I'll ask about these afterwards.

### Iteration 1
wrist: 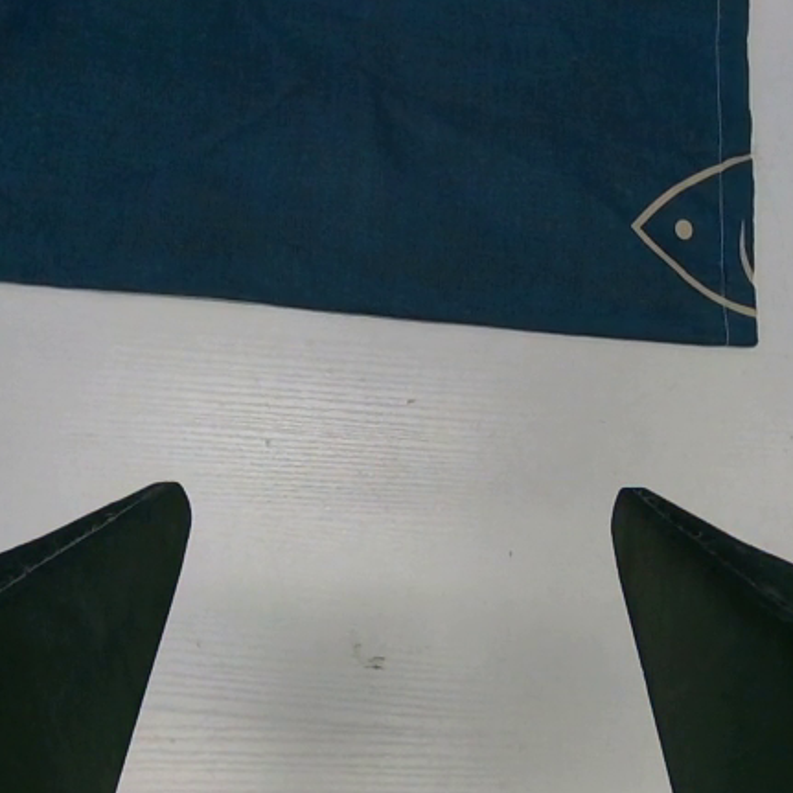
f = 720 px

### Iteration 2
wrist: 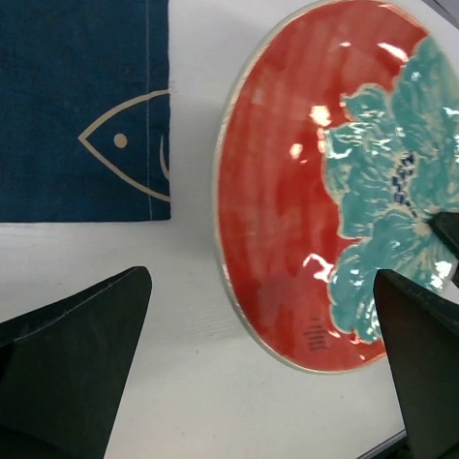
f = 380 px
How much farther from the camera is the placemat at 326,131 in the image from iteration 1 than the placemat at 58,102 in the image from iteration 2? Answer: 0.109 meters.

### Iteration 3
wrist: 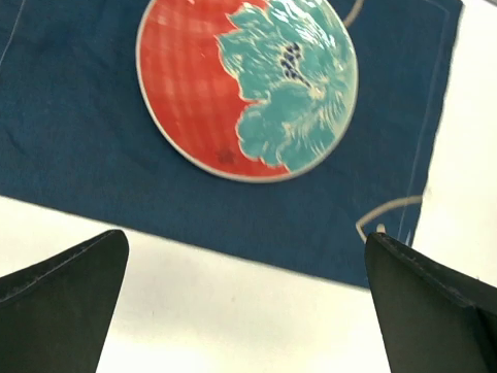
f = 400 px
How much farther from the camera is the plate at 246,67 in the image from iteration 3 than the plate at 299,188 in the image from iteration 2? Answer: 0.218 meters.
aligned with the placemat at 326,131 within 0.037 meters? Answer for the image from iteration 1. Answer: No.
